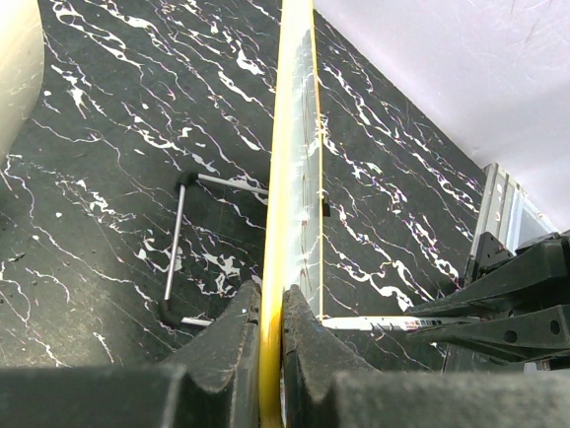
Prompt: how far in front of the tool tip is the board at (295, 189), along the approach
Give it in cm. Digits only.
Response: 2.8

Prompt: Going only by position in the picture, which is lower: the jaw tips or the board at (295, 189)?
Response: the jaw tips

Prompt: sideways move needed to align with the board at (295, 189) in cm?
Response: right 0.9

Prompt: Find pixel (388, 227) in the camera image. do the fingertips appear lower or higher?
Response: lower

